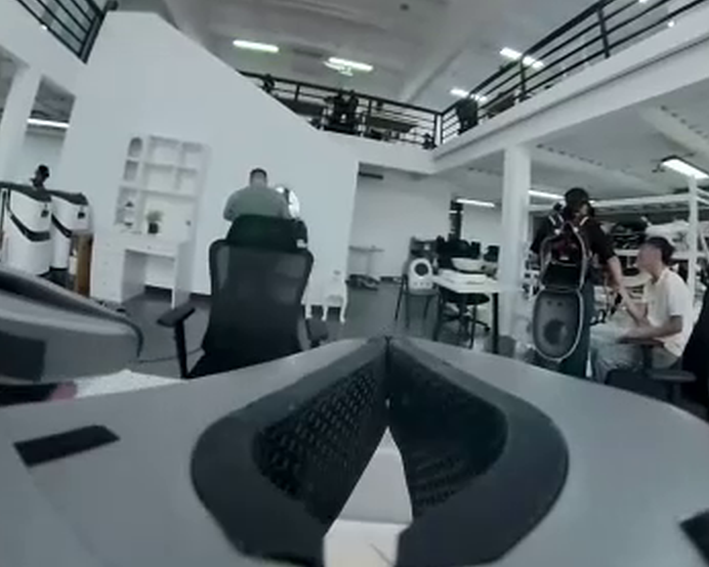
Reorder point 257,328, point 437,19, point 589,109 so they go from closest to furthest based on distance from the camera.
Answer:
point 257,328
point 589,109
point 437,19

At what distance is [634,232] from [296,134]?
3645 millimetres

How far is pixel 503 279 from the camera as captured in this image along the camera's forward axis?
339.6 centimetres

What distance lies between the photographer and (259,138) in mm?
3329

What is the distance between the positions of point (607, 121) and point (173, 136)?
14.840 ft

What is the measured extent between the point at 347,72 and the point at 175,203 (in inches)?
252.26

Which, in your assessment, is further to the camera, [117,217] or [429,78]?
[429,78]

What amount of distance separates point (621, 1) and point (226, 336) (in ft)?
14.130

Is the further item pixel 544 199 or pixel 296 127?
pixel 544 199

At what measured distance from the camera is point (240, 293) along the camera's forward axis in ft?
4.919

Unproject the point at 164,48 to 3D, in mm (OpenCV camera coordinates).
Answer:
(-2439, -2639, 2779)

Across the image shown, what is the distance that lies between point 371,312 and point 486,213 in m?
4.291

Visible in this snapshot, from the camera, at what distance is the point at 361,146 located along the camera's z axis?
5.030 metres

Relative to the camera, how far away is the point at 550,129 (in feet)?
8.000

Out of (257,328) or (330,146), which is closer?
(257,328)

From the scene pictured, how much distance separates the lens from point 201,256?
348.7cm

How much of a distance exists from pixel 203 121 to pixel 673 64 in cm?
452.0

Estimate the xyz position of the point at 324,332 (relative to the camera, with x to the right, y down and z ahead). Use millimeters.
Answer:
(-115, 191, 1245)

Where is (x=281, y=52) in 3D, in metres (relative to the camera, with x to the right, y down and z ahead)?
(-2.128, -5.910, 6.605)

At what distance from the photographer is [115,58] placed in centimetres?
265.9

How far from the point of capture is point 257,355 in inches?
60.73

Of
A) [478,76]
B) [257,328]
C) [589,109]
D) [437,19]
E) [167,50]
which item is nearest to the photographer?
[257,328]

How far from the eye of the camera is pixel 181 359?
50.60 inches
